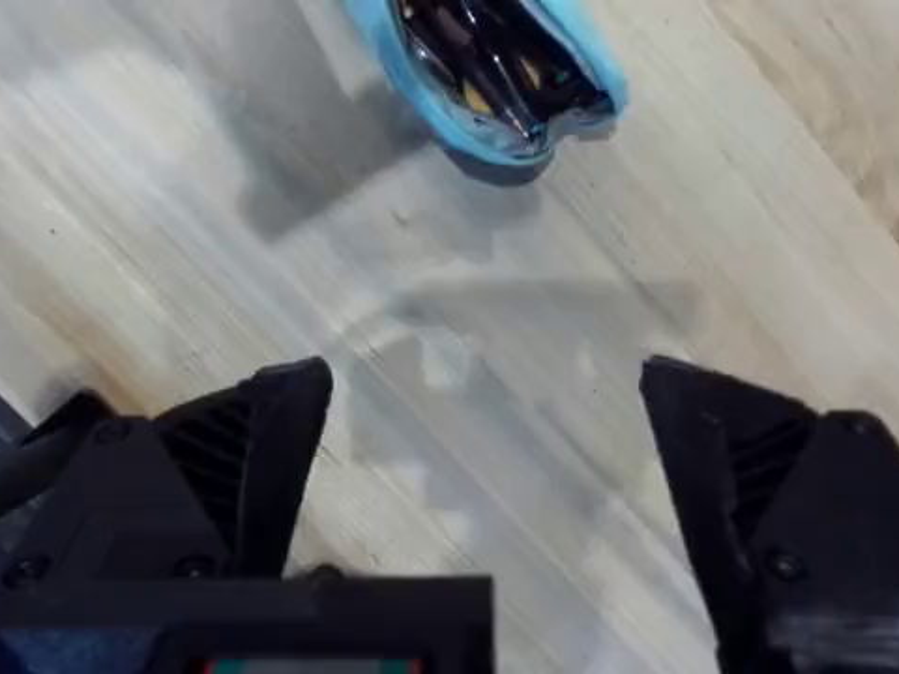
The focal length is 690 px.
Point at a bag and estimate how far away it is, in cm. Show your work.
Pixel: (484, 77)
Opposite edges: (396, 91), (626, 91)
Size in pixels = 626 − 396 = 230 px
Actual size ≈ 10.9 cm
Distance = focal length × actual size ÷ size in pixels = 690 × 10.9 ÷ 230 = 32.7 cm
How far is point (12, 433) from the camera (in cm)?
123.5
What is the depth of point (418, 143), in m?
0.39
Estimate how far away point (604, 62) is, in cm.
32.1
